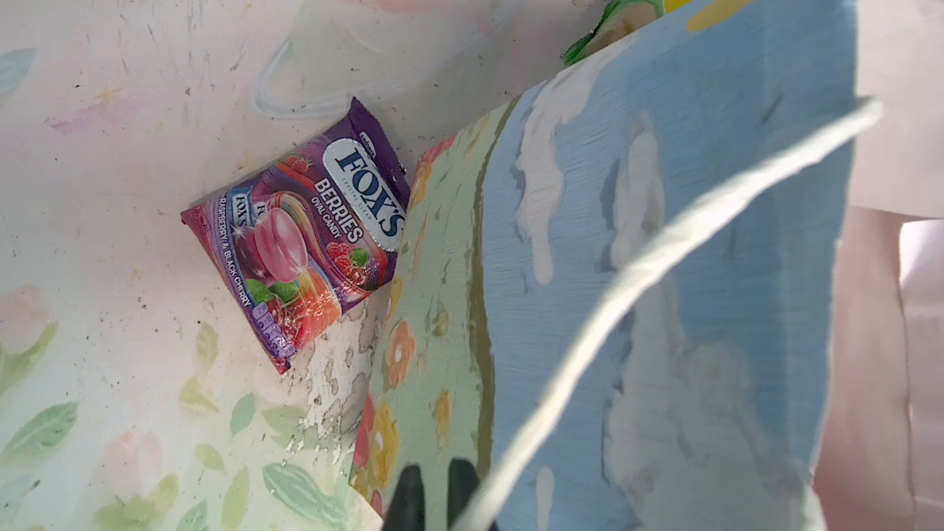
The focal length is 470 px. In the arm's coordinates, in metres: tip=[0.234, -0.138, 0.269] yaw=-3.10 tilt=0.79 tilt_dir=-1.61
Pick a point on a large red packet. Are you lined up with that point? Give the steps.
Large red packet: pixel (298, 231)
Going straight down, the gripper lands at: (407, 393)
Offset right in the picture ≈ -0.080 m
Offset up in the picture ≈ 0.103 m
Picture right, in the arm's axes = (cos(yaw), sin(yaw)) = (cos(-3.10), sin(-3.10)) = (-0.999, -0.042)
Picture up, in the arm's axes = (-sin(yaw), cos(yaw)) = (0.042, -0.999)
Move = offset right * picture right + offset up * picture up = -0.080 * (-0.999, -0.042) + 0.103 * (0.042, -0.999) = (0.084, -0.100) m
New position = tip + move = (0.234, -0.138) + (0.084, -0.100) = (0.318, -0.238) m
Distance to move = sqrt(0.084^2 + (-0.100)^2) = 0.131 m
Lined up (within 0.02 m)? 0.131 >= 0.02, so no
